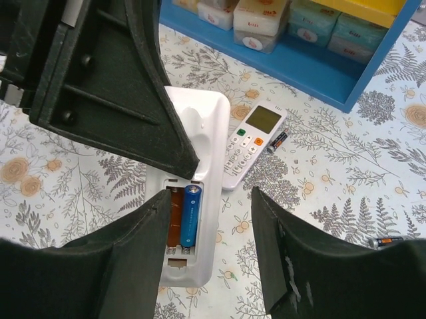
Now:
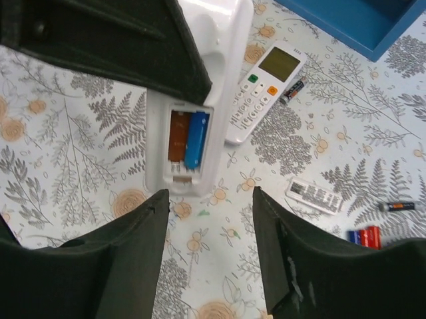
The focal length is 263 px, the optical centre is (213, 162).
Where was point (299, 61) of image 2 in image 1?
[280, 116]
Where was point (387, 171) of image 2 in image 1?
[373, 208]
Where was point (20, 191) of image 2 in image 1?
[32, 241]
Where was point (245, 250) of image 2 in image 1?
[243, 291]
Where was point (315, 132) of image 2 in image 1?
[301, 176]
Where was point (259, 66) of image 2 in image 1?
[246, 121]
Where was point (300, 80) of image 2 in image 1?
[283, 132]
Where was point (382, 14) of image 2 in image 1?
[348, 75]
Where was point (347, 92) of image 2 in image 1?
[326, 139]
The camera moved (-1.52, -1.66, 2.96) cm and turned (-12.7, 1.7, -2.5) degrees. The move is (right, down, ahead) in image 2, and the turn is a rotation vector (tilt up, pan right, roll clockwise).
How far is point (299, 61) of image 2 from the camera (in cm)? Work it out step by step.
Same point in image 1: (280, 116)
Lens distortion: small
Without the rotation = (280, 116) rotated by (12.7, -1.7, 2.5) degrees = (279, 56)
Disparity in x = 279 − 299 = -20 px
Pixels from centre = 279 − 213 = 66 px
Depth = (focal length × move right − pixels from centre × move ahead) ÷ disparity = (263 × (-1.52) − 66 × 2.96) ÷ (-20) = (-399.76 − 195.36) ÷ (-20) = -595.12 ÷ (-20) = 29.8 cm
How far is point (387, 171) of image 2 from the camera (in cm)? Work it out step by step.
Same point in image 1: (373, 208)
Lens distortion: small
Without the rotation = (373, 208) rotated by (12.7, -1.7, 2.5) degrees = (359, 155)
Disparity in x = 359 − 387 = -28 px
Pixels from centre = 359 − 213 = 146 px
Depth = (focal length × move right − pixels from centre × move ahead) ÷ disparity = (263 × (-1.52) − 146 × 2.96) ÷ (-28) = (-399.76 − 432.16) ÷ (-28) = -831.92 ÷ (-28) = 29.7 cm
